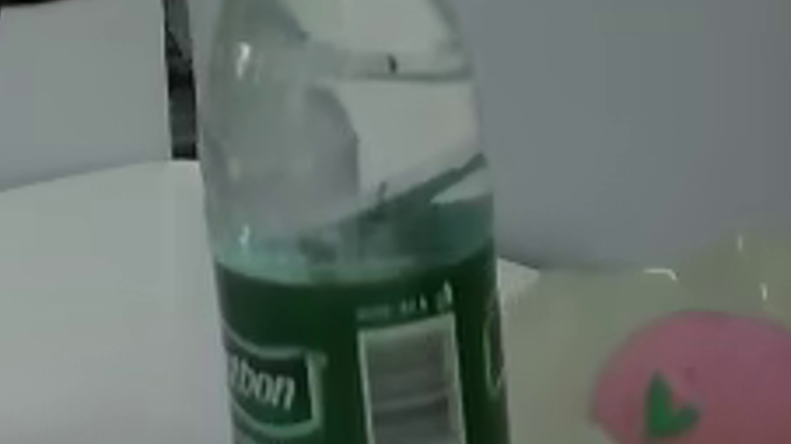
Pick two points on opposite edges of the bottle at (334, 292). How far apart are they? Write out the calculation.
Physical size ~ 5.9 cm
Opposite edges: (221, 305), (496, 274)
Size in pixels = sqrt((496 - 221)**2 + (305 - 274)**2) = 277 px
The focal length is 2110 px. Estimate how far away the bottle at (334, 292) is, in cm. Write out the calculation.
Depth = focal length * physical size / size in pixels = 2110 * 5.9 / 277 = 44.9 cm
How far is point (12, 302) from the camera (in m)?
0.828
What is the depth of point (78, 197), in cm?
98.2
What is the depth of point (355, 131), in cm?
43.8
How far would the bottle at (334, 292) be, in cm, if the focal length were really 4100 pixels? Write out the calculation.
Depth = focal length * physical size / size in pixels = 4100 * 5.9 / 277 = 87.3 cm
